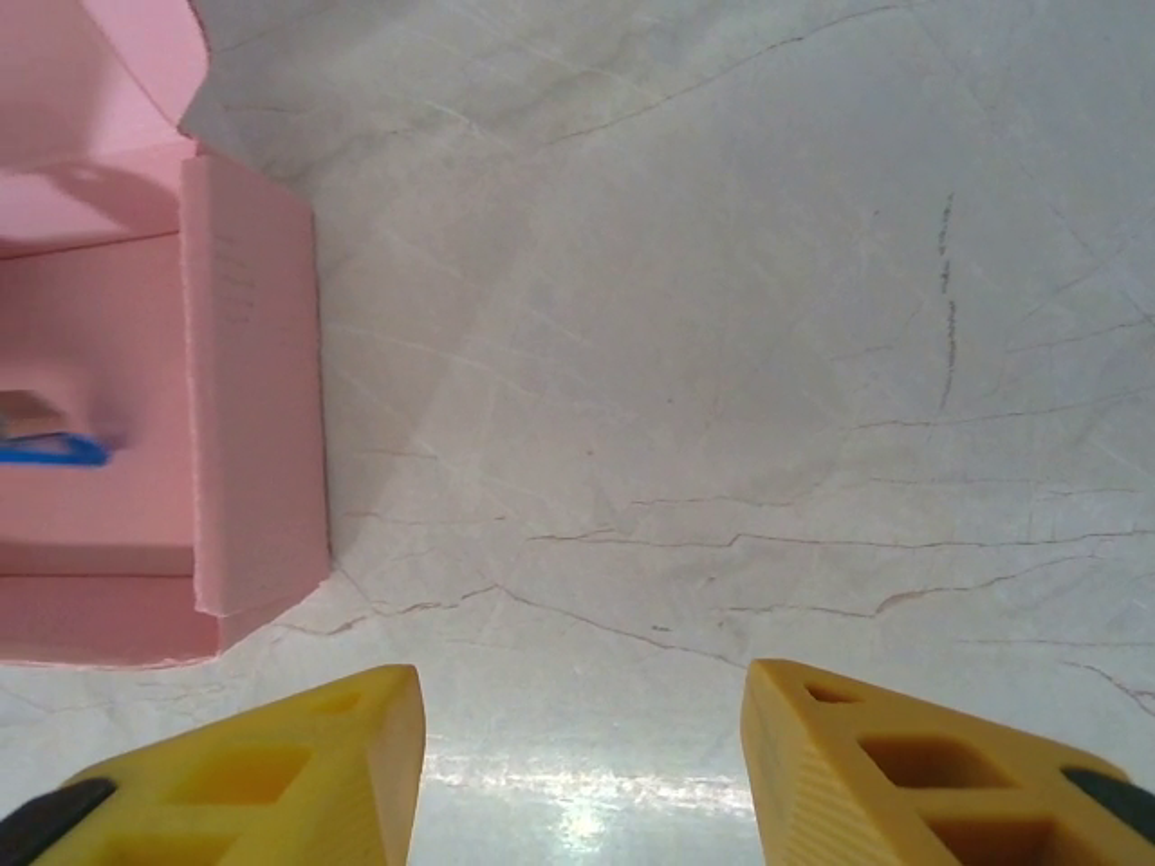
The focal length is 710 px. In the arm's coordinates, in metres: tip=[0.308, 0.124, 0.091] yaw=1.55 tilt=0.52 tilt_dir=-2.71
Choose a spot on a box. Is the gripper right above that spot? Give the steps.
Box: pixel (157, 278)
Spot straight below the gripper: (659, 583)
Error right in the image ≈ -0.145 m
Error up in the image ≈ 0.083 m
Image right, in the arm's axes = (cos(yaw), sin(yaw)) = (cos(1.55), sin(1.55)) = (0.021, 1.000)
Image up, in the arm's axes = (-sin(yaw), cos(yaw)) = (-1.000, 0.021)
Move = error right × image right + error up × image up = -0.145 × (0.021, 1.000) + 0.083 × (-1.000, 0.021) = (-0.086, -0.143) m
New position = tip + move = (0.308, 0.124) + (-0.086, -0.143) = (0.222, -0.019) m
Distance to move = √((-0.086)² + (-0.143)²) = 0.167 m
Lined up (within 0.02 m)? 0.167 ≥ 0.02, so no
